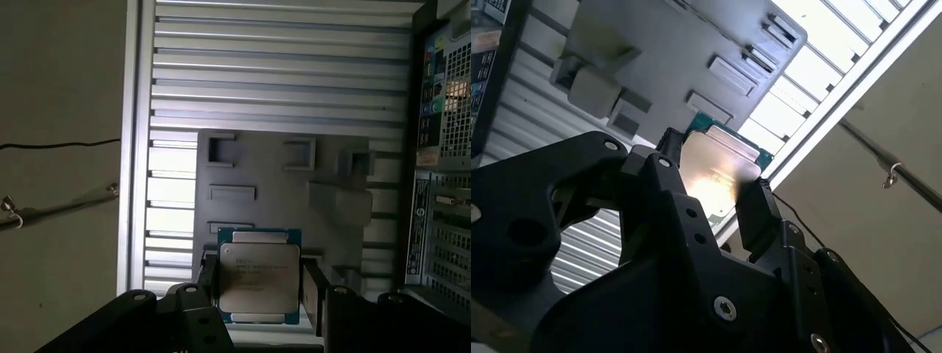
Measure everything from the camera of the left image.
Determine whether the cpu at column 259, row 275 or the grey tray at column 330, row 168 is closer to the camera.
1) the grey tray
2) the cpu
Answer:
2
From where this photo was taken, how far away is the spot at column 326, row 265?
1) 127.6 centimeters
2) 69.2 centimeters
3) 37.5 centimeters
4) 20.3 centimeters
Answer:
3
Can you measure the grey tray at column 330, row 168 to the spot at column 237, row 220?
1) 28.4 centimeters
2) 13.5 centimeters
Answer:
2
